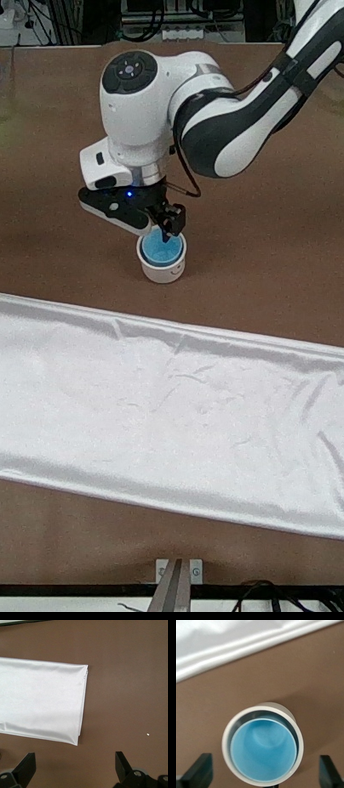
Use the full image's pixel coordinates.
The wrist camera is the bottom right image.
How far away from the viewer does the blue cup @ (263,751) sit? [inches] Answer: It's roughly 11.0 inches from the lens.
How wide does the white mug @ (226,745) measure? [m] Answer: 0.093 metres wide.
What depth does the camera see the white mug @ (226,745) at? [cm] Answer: It's about 22.9 centimetres away.
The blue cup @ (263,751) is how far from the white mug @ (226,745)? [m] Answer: approx 0.068 metres
